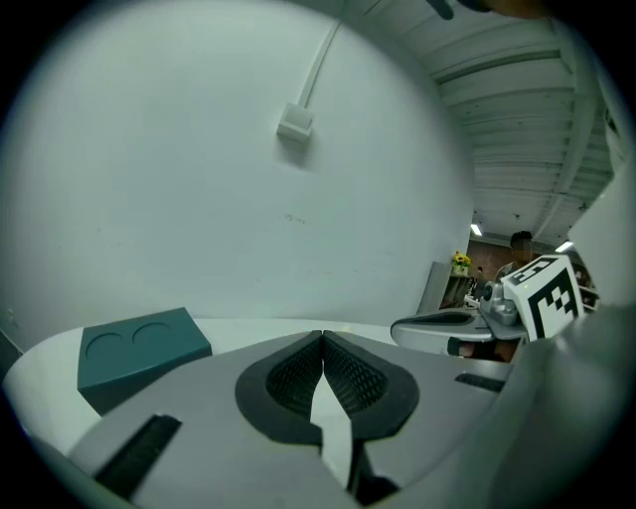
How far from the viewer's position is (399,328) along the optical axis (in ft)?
0.47

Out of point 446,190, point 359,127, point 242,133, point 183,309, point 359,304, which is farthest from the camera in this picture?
point 446,190

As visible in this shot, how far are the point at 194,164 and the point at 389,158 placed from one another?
2.241 feet

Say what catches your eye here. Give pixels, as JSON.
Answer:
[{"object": "teal box", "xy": [139, 348]}]

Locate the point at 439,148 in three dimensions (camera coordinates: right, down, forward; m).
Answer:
(0.794, -0.712, 0.707)

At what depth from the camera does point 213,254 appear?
349mm

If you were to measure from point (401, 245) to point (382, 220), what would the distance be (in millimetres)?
193

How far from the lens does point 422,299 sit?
89.8 centimetres

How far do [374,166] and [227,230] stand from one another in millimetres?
552

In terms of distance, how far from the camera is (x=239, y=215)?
360 mm

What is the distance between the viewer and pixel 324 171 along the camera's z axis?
17.06 inches

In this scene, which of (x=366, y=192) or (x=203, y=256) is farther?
(x=366, y=192)

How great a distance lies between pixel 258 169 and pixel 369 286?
0.59 m

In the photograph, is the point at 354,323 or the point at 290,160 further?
the point at 354,323

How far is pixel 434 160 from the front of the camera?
69.2cm

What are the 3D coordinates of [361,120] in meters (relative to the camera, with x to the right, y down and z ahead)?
(0.157, -0.511, 0.442)

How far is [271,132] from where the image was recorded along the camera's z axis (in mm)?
340

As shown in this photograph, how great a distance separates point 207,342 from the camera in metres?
0.22
